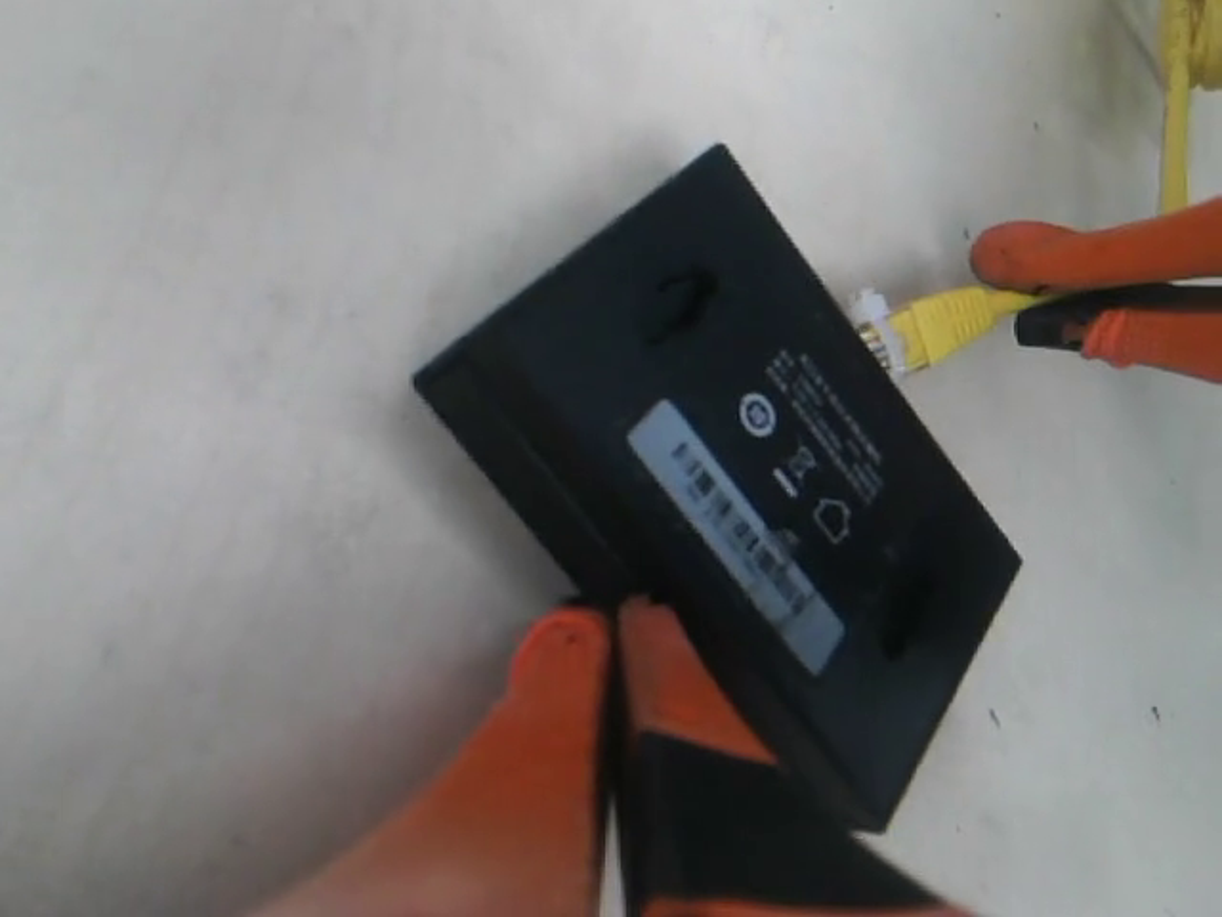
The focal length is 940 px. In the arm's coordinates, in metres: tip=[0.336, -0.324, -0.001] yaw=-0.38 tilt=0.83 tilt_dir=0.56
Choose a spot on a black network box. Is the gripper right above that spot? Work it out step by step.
Black network box: pixel (726, 447)
Going straight down, the gripper lands at: (599, 668)
Offset right in the picture ≈ 0.006 m
Offset up in the picture ≈ 0.026 m
Picture right, in the arm's axes = (cos(yaw), sin(yaw)) = (cos(-0.38), sin(-0.38)) = (0.929, -0.371)
Picture up, in the arm's axes = (-sin(yaw), cos(yaw)) = (0.371, 0.929)
Move = offset right × picture right + offset up × picture up = 0.006 × (0.929, -0.371) + 0.026 × (0.371, 0.929) = (0.015, 0.022) m
Goal = tip + move = (0.336, -0.324) + (0.015, 0.022) = (0.351, -0.302) m
Length of the move = √(0.015² + 0.022²) = 0.027 m
Lined up (within 0.02 m)? 0.027 ≥ 0.02, so no
